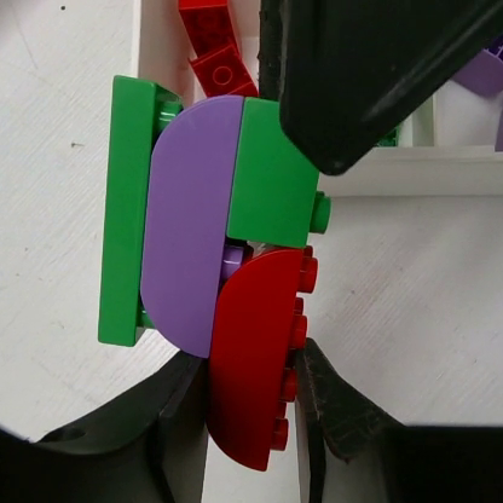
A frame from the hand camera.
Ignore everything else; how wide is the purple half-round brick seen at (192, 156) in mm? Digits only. 19
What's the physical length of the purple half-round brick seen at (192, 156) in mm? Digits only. 58
